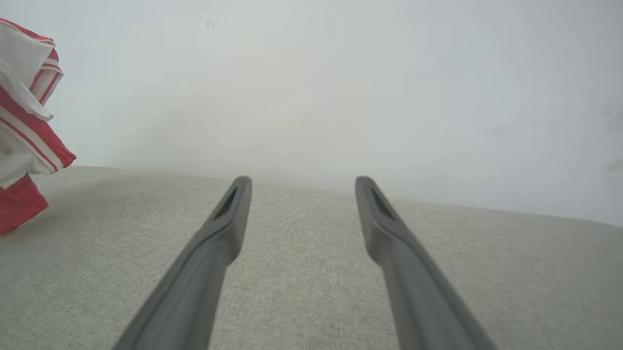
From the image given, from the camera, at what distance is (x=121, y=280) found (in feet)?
0.772

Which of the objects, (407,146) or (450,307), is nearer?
(450,307)

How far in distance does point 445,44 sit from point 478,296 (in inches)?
15.03

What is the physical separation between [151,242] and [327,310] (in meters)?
0.204

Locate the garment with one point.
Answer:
[0,113]

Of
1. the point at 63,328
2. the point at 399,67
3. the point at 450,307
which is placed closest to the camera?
the point at 450,307

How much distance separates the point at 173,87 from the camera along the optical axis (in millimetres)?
561

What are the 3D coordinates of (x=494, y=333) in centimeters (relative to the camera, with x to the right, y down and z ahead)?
(13.8, 12.0, 19.9)

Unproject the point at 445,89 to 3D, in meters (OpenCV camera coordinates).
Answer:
(0.232, -0.148, 0.457)

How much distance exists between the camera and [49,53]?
0.931 feet

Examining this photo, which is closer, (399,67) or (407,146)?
(399,67)

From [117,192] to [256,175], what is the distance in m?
0.282

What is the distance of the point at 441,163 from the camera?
51.5cm

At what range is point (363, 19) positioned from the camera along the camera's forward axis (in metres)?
0.435

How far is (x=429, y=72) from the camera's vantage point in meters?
0.450

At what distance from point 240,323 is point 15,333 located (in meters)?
0.183

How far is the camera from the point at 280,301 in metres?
0.220

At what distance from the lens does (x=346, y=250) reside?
0.908 ft
